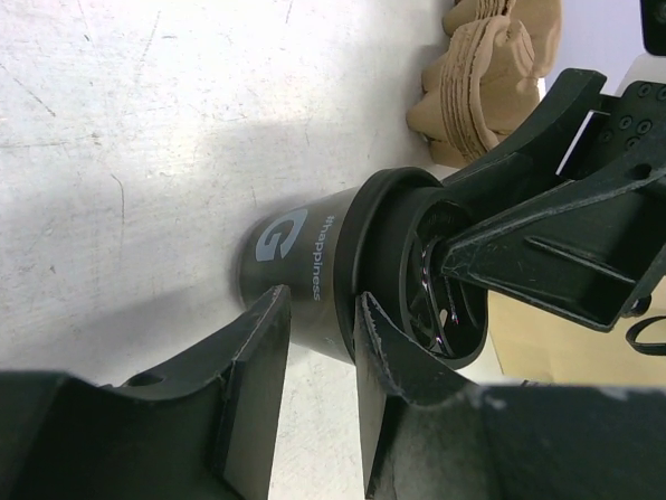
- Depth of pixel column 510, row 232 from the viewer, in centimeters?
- About 16.6 centimeters
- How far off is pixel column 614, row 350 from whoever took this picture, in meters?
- About 0.374 meters
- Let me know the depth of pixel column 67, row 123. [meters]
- About 0.167 meters
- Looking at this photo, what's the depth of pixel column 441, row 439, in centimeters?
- About 3.8 centimeters
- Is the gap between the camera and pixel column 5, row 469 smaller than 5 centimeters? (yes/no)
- Yes
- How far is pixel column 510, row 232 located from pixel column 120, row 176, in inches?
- About 6.2 inches
